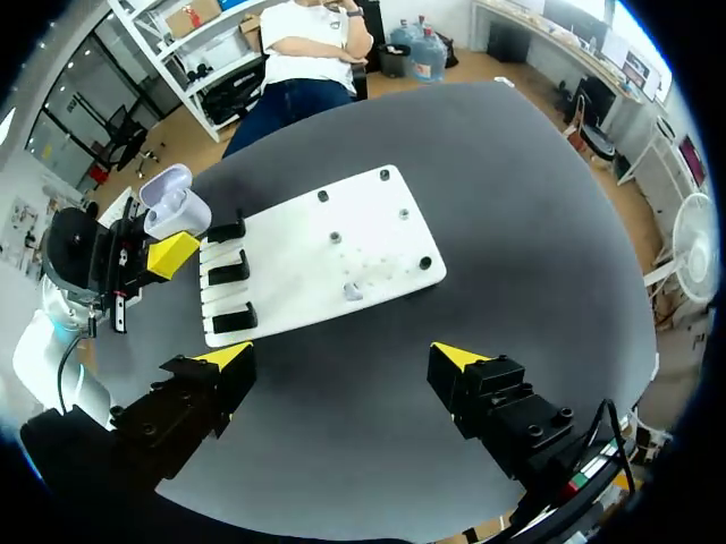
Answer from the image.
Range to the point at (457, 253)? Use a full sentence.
The camera is separated from the point at (457, 253) by 24.4 cm.

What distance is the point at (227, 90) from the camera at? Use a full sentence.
The point at (227, 90) lies at roughly 129.6 cm from the camera.

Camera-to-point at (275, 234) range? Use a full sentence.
The point at (275, 234) lies at roughly 28.7 cm from the camera.

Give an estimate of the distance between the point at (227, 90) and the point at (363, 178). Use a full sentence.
From the point at (227, 90) to the point at (363, 178) it is 184.8 cm.

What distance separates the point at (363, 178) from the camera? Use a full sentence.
The point at (363, 178) has a depth from the camera of 29.0 cm.

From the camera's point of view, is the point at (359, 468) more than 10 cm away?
yes

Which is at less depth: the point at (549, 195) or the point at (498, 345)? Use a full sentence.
In the comparison between the point at (549, 195) and the point at (498, 345), the closer to the camera is the point at (498, 345).

